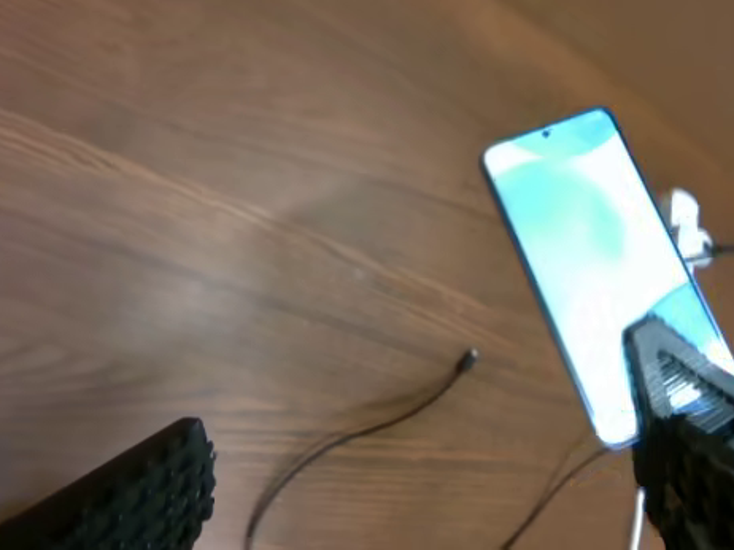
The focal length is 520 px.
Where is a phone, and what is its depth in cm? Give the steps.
Pixel: (610, 277)
Endpoints: (541, 304), (671, 240)
Size in pixels = √((671 − 541)² + (304 − 240)²) = 145 px
Real size ≈ 7.3 cm
Depth = focal length × real size / size in pixels = 520 × 7.3 / 145 = 26.2 cm
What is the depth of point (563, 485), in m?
0.626
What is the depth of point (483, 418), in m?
0.578
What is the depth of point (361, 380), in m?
0.515
